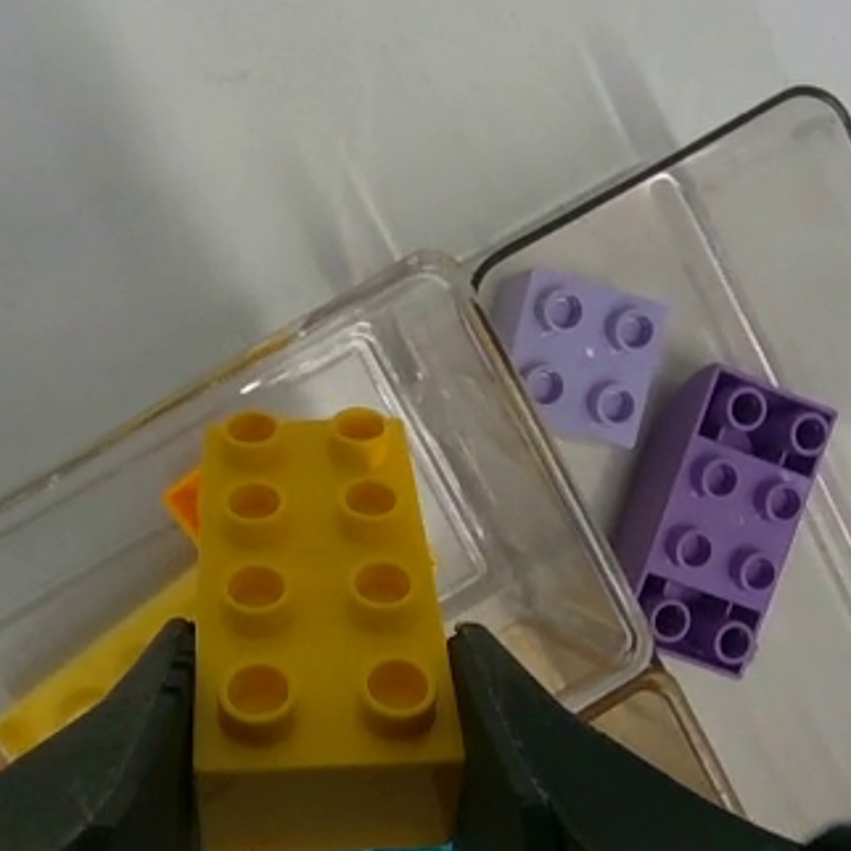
1. To push the yellow brick at (326, 717) away from the purple block at (585, 339), which side of the yellow brick at (326, 717) does my hand go on, right or left, from the camera's view?
right
2. Towing the yellow brick at (326, 717) and the purple block at (585, 339) away from the lens together, is the purple block at (585, 339) the trailing one?
no
3. If the image is split into two equal columns numbered 0 and 1 from the right, which holds the purple block at (585, 339), column 0 or column 1?
column 0
4. In a NumPy image array indexed as img[row, col] with row 0 at the top, is the row index of the purple block at (585, 339) larger than that of the yellow brick at (326, 717)?
no
